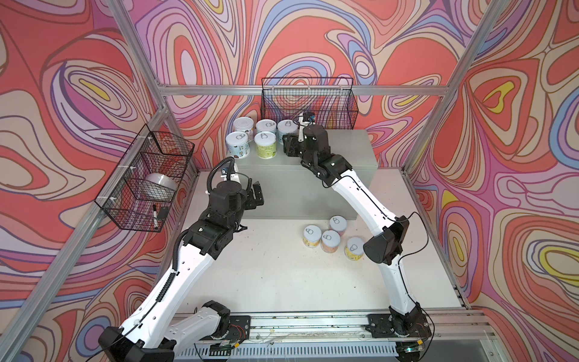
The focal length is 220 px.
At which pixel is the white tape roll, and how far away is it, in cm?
(157, 185), 70.7 cm
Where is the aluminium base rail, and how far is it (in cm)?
(445, 325), 77.1 cm
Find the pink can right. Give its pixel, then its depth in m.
(337, 223), 0.953 m
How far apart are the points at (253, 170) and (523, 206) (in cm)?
83.4
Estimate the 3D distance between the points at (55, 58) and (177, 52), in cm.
38.4
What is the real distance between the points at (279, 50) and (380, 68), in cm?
41.1
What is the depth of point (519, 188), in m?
0.649
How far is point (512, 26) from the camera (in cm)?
67.9
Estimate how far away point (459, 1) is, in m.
0.730
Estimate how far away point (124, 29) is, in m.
0.732
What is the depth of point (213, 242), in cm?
46.6
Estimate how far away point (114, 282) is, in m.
0.696
